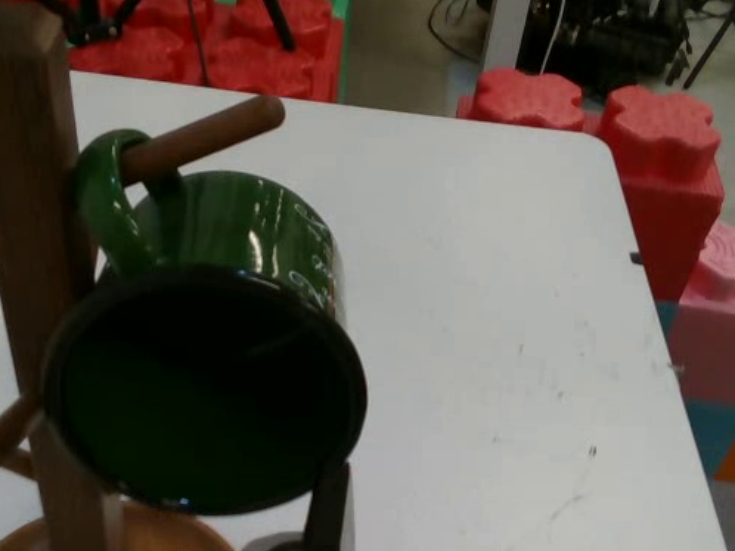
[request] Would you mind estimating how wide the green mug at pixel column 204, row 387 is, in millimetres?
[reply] 75 mm
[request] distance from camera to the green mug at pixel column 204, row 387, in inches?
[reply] 12.1 in
